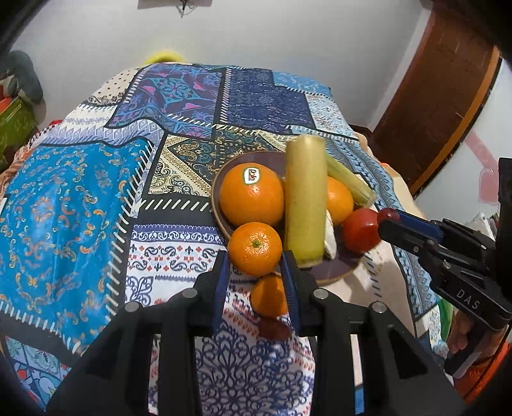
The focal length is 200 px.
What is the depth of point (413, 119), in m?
1.302
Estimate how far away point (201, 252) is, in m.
0.170
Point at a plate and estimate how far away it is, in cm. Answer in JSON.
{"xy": [328, 272], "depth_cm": 17.4}
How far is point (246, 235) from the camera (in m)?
0.112
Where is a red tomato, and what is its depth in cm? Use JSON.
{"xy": [361, 237], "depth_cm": 17.5}
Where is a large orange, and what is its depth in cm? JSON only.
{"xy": [255, 246], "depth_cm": 10.8}
